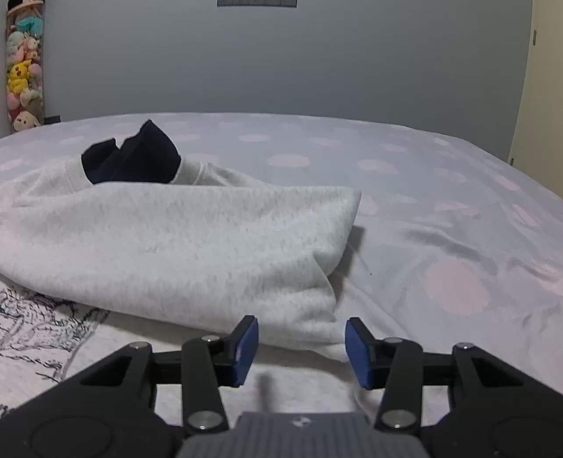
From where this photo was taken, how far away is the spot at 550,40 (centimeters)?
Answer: The depth is 125.5 cm.
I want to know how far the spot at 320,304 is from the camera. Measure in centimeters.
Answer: About 20.1 cm.
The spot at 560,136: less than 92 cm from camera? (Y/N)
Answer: N
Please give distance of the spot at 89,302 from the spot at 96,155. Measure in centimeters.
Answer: About 26.0 cm.
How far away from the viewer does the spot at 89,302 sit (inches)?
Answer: The spot at 89,302 sits about 8.0 in away.
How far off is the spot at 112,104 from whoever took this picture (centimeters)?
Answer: It's about 176.3 cm away.
